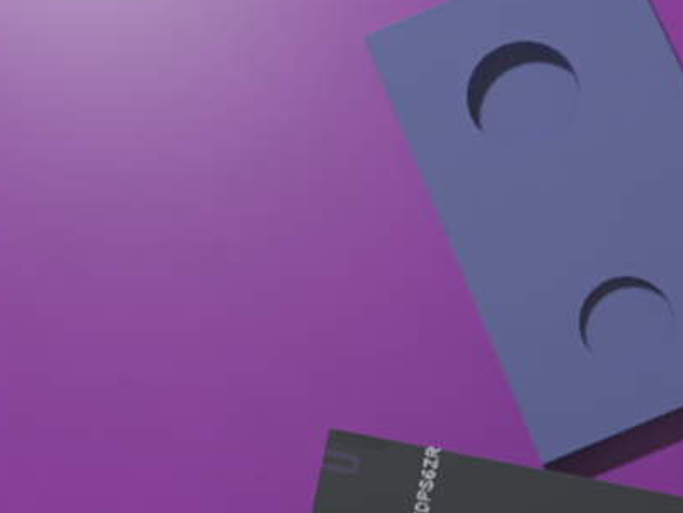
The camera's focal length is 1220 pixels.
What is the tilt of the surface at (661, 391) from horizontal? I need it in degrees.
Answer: roughly 0°
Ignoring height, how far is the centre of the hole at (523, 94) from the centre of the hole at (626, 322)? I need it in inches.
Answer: roughly 4 inches
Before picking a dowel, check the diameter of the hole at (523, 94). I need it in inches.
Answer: roughly 2 inches
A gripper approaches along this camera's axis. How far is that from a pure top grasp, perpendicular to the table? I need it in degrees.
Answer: roughly 17°
